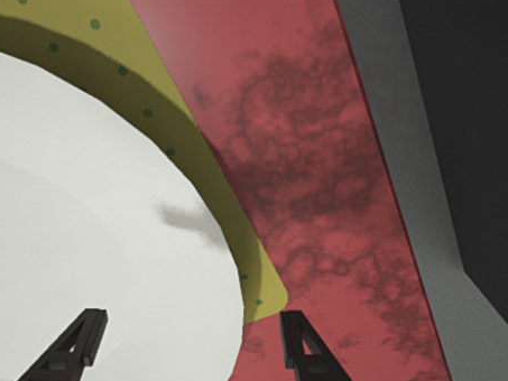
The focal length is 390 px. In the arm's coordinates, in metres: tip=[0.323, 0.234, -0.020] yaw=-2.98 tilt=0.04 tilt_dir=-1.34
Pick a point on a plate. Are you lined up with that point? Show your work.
Plate: at (66, 235)
Going straight down, the gripper lands at: (201, 237)
Offset right in the picture ≈ -0.063 m
Offset up in the picture ≈ -0.012 m
Picture right, in the arm's axes = (cos(yaw), sin(yaw)) = (cos(-2.98), sin(-2.98)) = (-0.987, -0.161)
Picture up, in the arm's axes = (-sin(yaw), cos(yaw)) = (0.161, -0.987)
Move = offset right × picture right + offset up × picture up = -0.063 × (-0.987, -0.161) + (-0.012) × (0.161, -0.987) = (0.060, 0.022) m
Goal = tip + move = (0.323, 0.234) + (0.060, 0.022) = (0.383, 0.256) m
Length of the move = √(0.060² + 0.022²) = 0.064 m
Lined up (within 0.02 m)? 0.064 ≥ 0.02, so no
